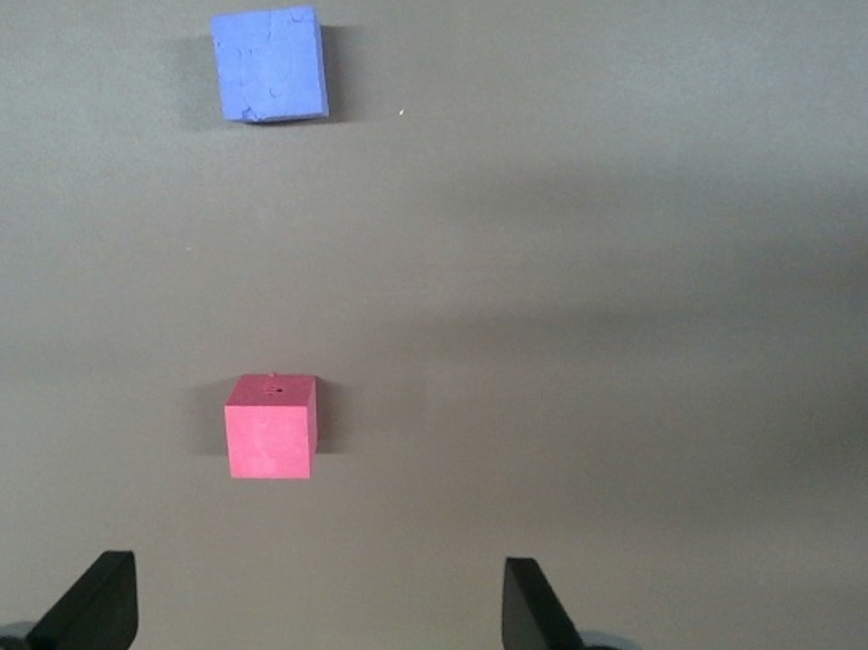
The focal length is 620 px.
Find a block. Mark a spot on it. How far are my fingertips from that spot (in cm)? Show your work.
Where the fingertips would meet: pixel (320, 591), depth ≈ 16.4 cm
Block: pixel (267, 48), depth ≈ 36.5 cm
Forward = object depth - fingertip depth = 36.5 - 16.4 = 20.1 cm
Right of the fingertips ≈ -4.4 cm
Down from the fingertips ≈ -24.4 cm
Total distance = √(forward² + right² + down²) = √(20.1² + (-4.4)² + (-24.4)²) = 31.9 cm
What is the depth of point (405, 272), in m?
0.466
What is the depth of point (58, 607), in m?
0.121
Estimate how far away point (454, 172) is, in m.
0.442
